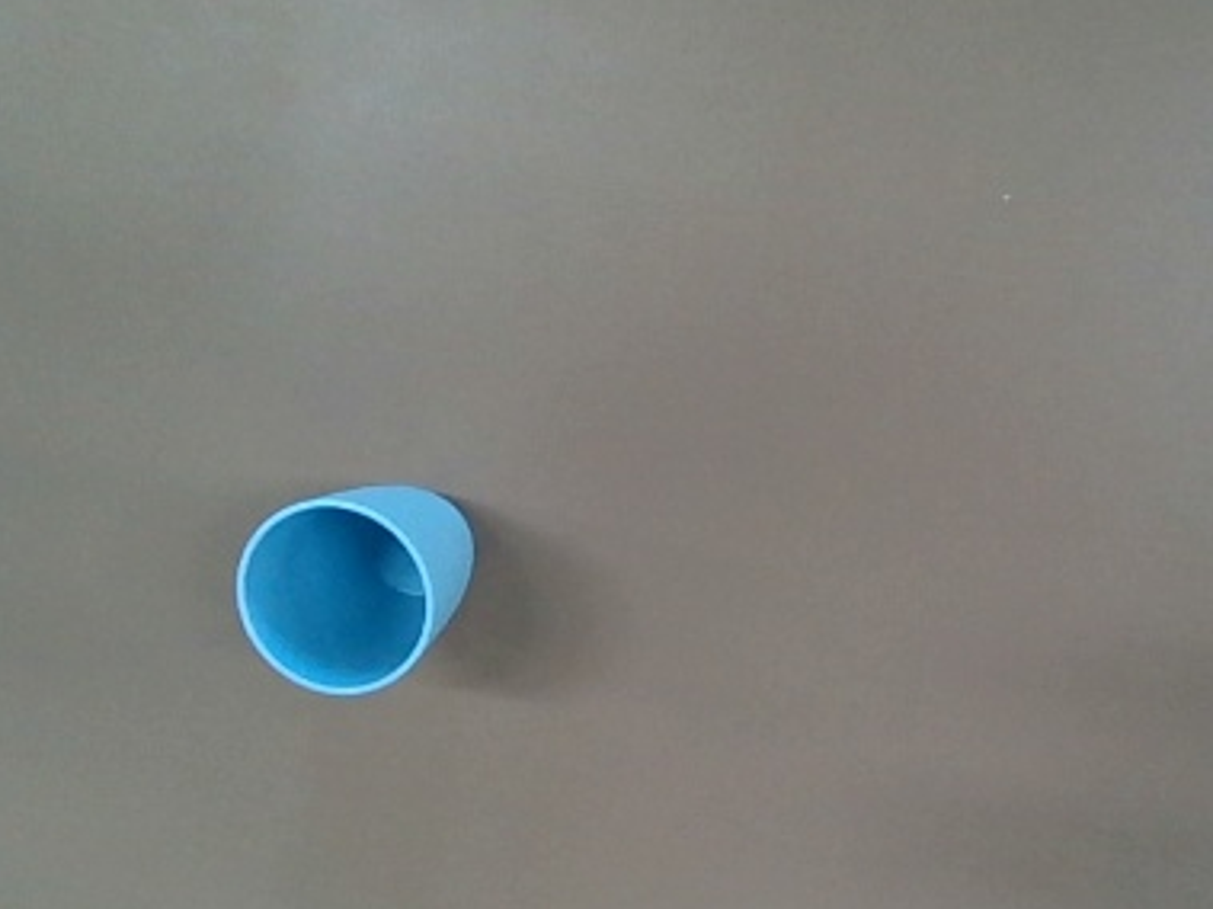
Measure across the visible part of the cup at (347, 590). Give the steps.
True span ≈ 8.7 cm
Opposite edges: (238, 590), (462, 590)
Apparent span = 462 − 238 = 224 px
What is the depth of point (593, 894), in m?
0.63
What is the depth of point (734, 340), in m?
0.56
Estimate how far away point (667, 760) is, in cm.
60.7
